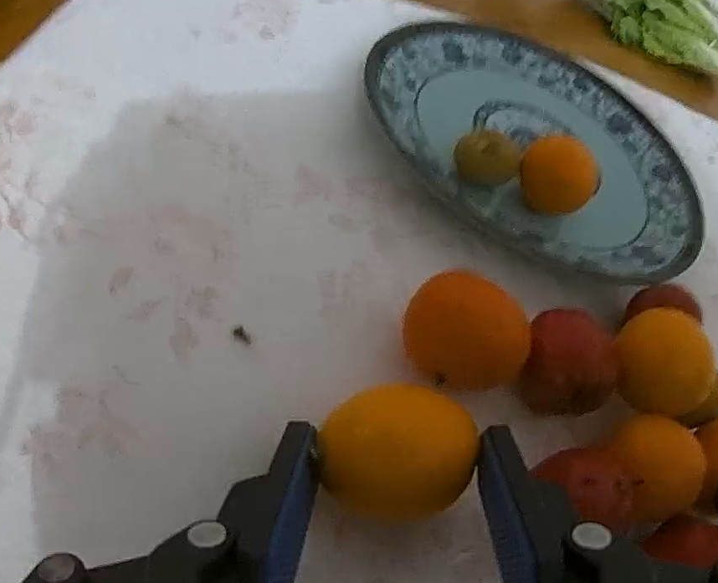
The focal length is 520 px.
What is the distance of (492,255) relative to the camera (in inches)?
7.14

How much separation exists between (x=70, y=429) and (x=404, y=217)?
0.129 m

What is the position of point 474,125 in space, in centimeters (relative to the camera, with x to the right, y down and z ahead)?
(5.1, -7.5, 22.0)

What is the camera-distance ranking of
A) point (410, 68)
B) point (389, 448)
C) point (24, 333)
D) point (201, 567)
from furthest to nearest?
point (410, 68) → point (24, 333) → point (389, 448) → point (201, 567)

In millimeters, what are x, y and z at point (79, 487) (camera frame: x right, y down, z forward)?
(-70, 48, 108)

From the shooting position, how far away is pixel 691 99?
0.363m

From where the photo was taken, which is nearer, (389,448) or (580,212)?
(389,448)

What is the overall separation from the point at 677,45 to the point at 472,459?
18.68 inches

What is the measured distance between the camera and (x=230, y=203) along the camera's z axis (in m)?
0.168

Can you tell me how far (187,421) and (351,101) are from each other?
153mm

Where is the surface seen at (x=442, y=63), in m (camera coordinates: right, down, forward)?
(0.041, -0.116, 0.240)

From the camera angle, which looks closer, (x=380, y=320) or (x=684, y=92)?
(x=380, y=320)

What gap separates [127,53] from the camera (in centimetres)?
20.5

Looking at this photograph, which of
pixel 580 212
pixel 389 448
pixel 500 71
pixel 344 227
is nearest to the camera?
pixel 389 448

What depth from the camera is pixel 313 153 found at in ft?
0.623

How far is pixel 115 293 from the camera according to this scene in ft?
0.456

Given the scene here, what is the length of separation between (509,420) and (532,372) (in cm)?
1.8

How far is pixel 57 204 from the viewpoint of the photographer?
0.494 ft

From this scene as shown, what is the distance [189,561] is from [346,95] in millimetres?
197

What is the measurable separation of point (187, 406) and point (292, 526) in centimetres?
5.2

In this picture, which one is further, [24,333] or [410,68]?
[410,68]

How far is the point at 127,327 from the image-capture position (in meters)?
0.135

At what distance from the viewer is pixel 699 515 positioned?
0.124m
